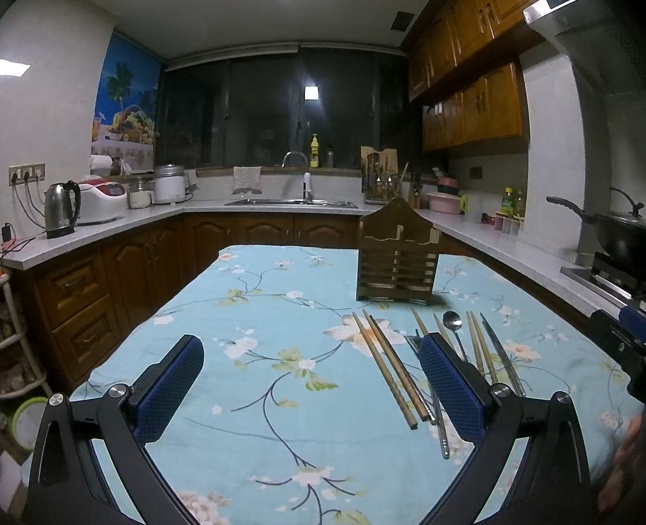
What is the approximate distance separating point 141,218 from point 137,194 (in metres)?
0.562

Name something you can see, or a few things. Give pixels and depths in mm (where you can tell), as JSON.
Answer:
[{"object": "spoon", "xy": [452, 321], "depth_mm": 374}, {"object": "kettle", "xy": [61, 209]}, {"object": "sink", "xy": [293, 202]}, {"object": "holder", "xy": [397, 262], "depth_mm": 440}]

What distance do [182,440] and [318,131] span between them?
2.176 meters

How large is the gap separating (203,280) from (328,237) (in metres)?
1.046

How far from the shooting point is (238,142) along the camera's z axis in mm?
1987

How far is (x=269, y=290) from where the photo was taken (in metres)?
0.487

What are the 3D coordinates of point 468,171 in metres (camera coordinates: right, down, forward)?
(1.123, -0.691, 1.691)

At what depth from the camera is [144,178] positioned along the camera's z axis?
1.548 m

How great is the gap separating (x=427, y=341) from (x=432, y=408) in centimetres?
17.5

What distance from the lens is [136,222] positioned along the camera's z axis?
0.996 meters

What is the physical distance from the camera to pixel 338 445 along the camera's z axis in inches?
7.17

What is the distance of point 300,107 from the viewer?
190.6cm

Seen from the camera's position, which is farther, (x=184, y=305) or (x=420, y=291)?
(x=420, y=291)

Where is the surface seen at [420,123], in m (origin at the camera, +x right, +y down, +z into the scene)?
(0.859, -1.194, 1.918)

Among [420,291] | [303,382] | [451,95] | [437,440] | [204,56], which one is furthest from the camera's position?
[204,56]

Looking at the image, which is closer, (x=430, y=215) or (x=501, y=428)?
(x=501, y=428)

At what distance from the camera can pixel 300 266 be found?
632 mm

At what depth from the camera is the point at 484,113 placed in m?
0.996
